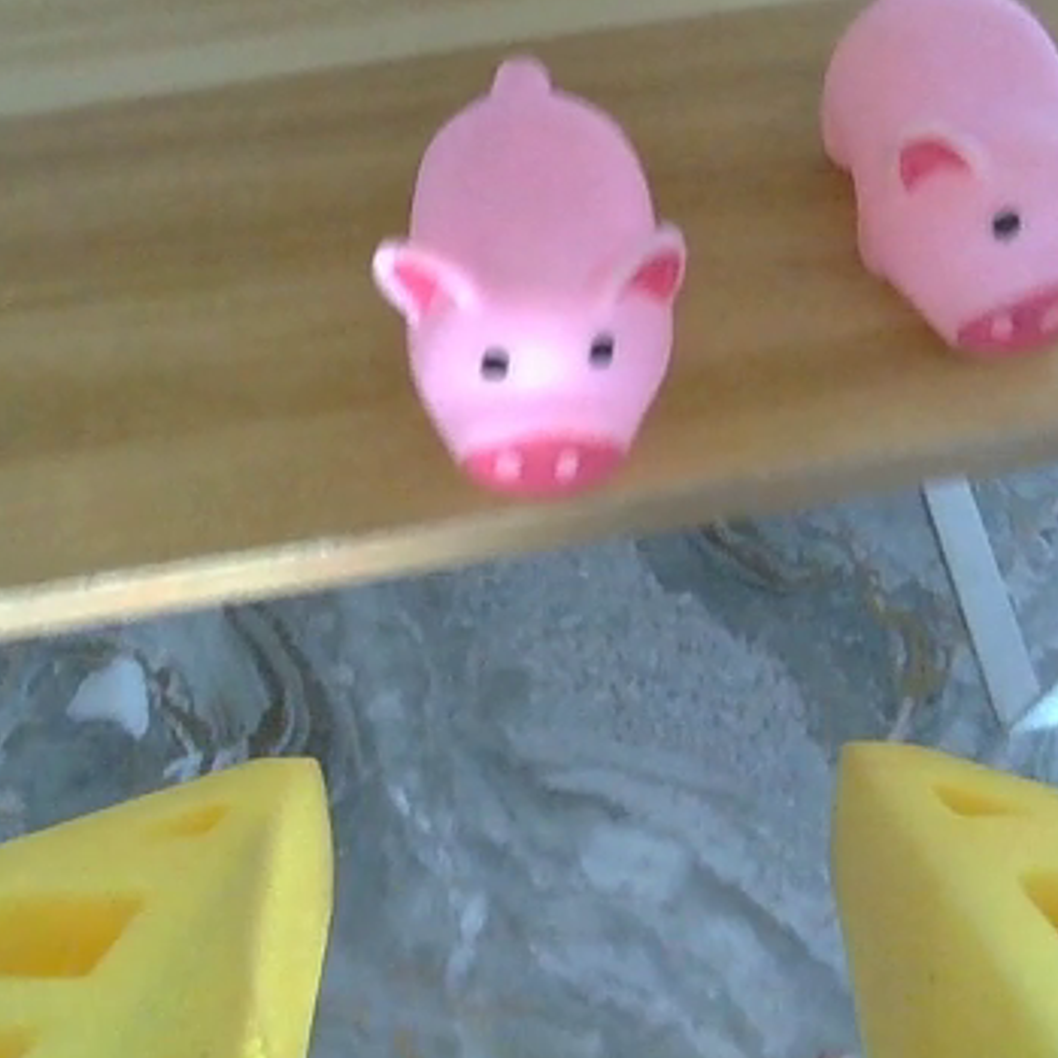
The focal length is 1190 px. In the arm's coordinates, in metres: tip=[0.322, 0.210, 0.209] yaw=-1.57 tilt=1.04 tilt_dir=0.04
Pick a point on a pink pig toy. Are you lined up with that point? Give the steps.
Pink pig toy: at (535, 280)
Where the gripper would land if lowered vertically: (637, 1030)
Error right in the image ≈ -0.004 m
Error up in the image ≈ 0.054 m
Image right, in the arm's axes = (cos(yaw), sin(yaw)) = (cos(-1.57), sin(-1.57)) = (0.001, -1.000)
Image up, in the arm's axes = (-sin(yaw), cos(yaw)) = (1.000, 0.001)
Move = error right × image right + error up × image up = -0.004 × (0.001, -1.000) + 0.054 × (1.000, 0.001) = (0.054, 0.004) m
Target = tip + move = (0.322, 0.210) + (0.054, 0.004) = (0.376, 0.214) m
Distance to move = √(0.054² + 0.004²) = 0.054 m
Lined up (within 0.02 m)? 0.054 ≥ 0.02, so no
